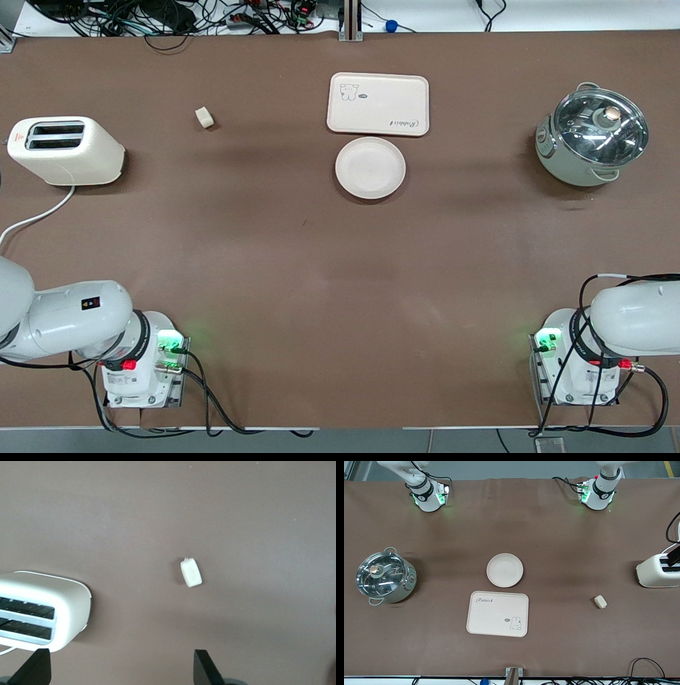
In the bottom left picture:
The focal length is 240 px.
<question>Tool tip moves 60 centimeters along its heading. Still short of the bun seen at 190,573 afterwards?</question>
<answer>no</answer>
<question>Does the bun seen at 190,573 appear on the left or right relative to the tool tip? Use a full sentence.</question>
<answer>To center on the bun seen at 190,573, the arm must translate right.</answer>
